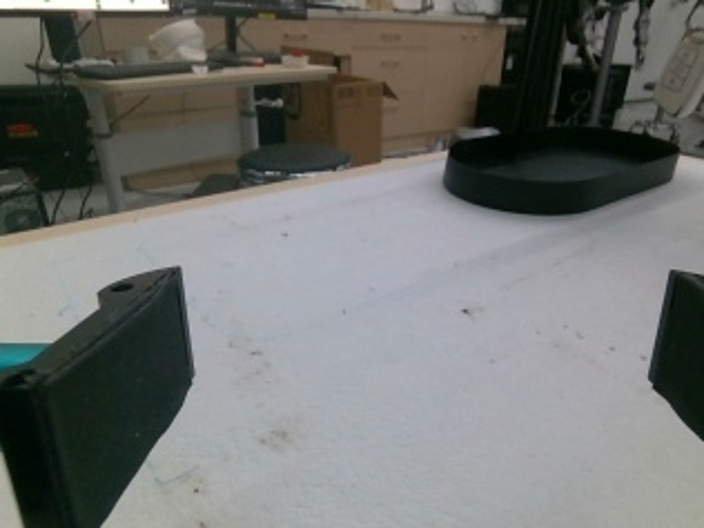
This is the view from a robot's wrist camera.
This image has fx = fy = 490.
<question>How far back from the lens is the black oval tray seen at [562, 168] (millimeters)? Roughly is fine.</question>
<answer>538</answer>
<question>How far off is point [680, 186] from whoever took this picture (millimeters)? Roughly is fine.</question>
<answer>482</answer>
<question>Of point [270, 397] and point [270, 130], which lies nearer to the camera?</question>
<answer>point [270, 397]</answer>
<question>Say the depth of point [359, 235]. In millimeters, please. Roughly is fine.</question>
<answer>364</answer>
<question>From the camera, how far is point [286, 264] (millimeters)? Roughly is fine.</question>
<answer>321</answer>
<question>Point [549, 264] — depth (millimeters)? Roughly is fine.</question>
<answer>321</answer>
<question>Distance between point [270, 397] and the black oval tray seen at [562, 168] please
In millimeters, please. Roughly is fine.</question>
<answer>461</answer>
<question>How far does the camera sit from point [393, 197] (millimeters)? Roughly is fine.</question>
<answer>442</answer>
